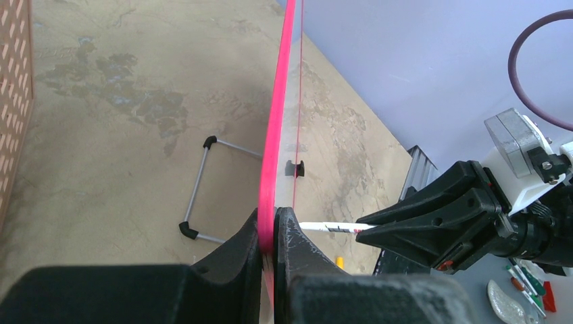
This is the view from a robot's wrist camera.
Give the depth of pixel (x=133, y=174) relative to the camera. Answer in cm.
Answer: 34 cm
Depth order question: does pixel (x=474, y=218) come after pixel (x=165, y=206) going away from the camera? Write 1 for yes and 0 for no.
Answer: 0
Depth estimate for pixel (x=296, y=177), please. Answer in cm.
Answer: 51 cm
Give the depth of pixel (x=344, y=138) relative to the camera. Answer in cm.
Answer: 67 cm
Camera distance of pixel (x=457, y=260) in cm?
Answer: 28 cm
